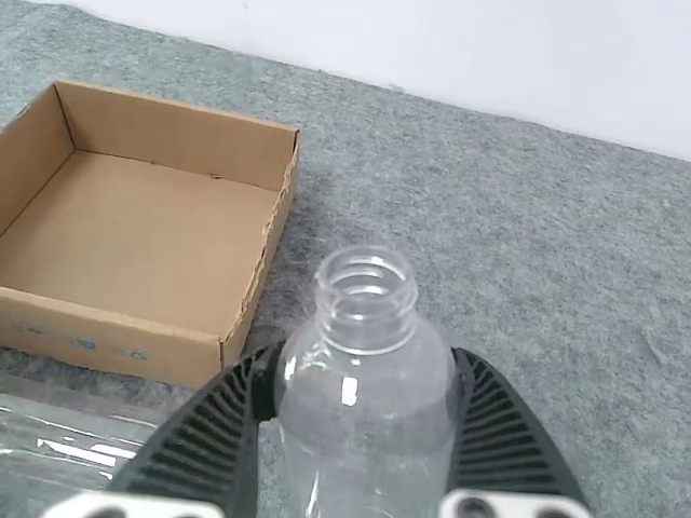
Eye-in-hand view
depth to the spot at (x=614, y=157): 43.8 centimetres.
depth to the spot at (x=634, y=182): 41.9 centimetres.
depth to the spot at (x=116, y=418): 23.5 centimetres.
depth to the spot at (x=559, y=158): 42.5 centimetres.
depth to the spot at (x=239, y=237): 32.9 centimetres.
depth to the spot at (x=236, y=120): 32.7 centimetres.
